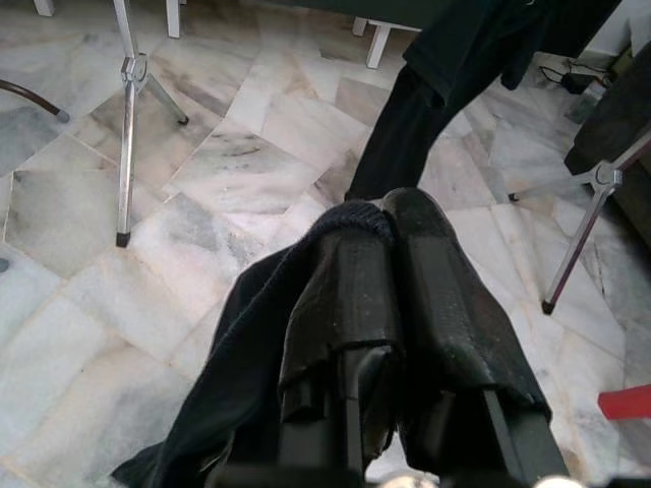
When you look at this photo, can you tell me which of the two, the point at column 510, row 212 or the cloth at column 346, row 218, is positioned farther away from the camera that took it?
The point at column 510, row 212
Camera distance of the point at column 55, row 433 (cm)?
67.7 centimetres
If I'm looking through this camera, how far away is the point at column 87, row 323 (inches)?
30.9 inches
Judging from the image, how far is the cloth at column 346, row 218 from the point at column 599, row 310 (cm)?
127.5 centimetres
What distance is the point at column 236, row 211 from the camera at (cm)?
101.3 centimetres
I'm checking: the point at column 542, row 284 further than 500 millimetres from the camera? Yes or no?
Yes
